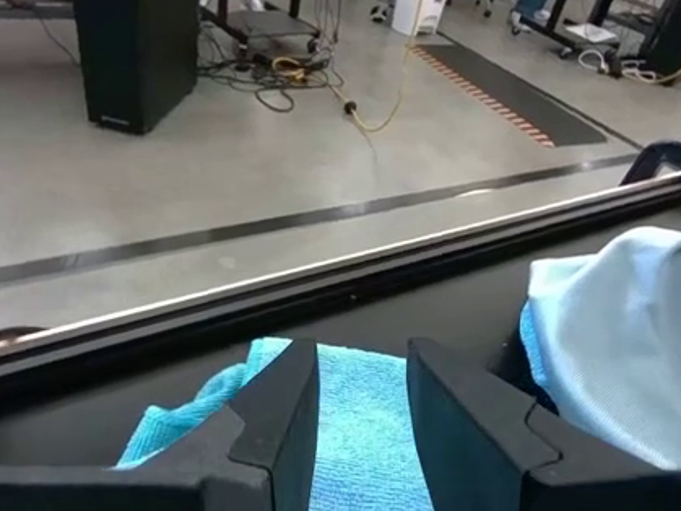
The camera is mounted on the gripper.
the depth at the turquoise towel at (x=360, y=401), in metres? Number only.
0.243
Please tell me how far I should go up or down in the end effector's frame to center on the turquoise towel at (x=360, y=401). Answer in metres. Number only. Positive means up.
-0.086
